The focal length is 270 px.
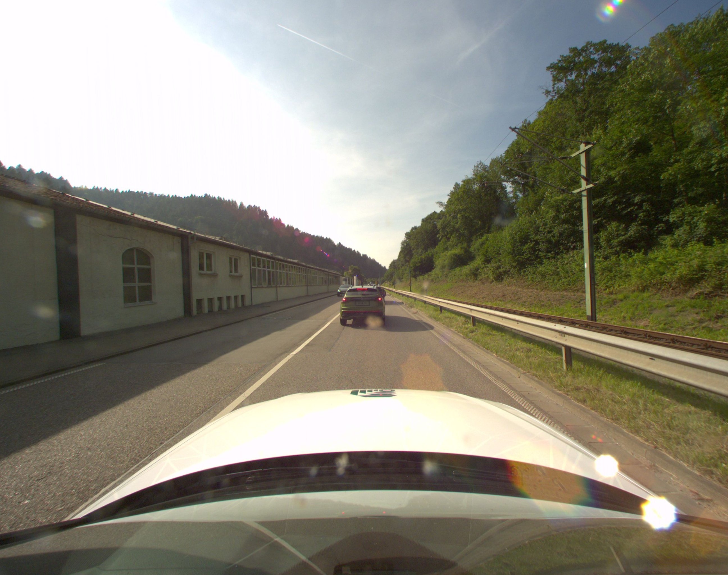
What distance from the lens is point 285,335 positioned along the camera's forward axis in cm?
821

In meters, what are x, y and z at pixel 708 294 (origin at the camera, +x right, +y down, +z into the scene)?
(15.22, 0.38, 12.22)

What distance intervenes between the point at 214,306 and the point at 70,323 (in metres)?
7.64

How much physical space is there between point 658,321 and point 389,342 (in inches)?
506

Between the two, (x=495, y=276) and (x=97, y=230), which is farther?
(x=495, y=276)

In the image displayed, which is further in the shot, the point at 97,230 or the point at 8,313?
the point at 97,230

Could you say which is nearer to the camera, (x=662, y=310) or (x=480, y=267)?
(x=662, y=310)

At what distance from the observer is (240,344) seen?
703 centimetres

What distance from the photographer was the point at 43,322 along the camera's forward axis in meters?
7.51

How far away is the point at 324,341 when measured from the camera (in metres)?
7.43

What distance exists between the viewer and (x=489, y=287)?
3163 centimetres

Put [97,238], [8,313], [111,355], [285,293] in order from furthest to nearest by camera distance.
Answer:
[285,293] > [97,238] > [8,313] > [111,355]

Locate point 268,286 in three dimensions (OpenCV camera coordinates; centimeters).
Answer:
(-869, 8, 2362)

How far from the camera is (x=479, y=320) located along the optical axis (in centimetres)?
892

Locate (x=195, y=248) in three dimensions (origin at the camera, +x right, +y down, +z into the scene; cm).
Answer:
(-900, -190, 1412)

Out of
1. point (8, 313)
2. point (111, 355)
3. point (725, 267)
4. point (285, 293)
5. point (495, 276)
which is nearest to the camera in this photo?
point (111, 355)

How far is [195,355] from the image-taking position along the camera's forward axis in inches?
234

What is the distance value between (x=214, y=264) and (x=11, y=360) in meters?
10.9

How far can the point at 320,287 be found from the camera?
46.9 metres

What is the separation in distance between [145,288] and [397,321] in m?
10.5

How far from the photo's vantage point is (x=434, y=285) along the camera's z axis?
185ft

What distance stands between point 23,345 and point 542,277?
2941cm

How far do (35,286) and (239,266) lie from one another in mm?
11704
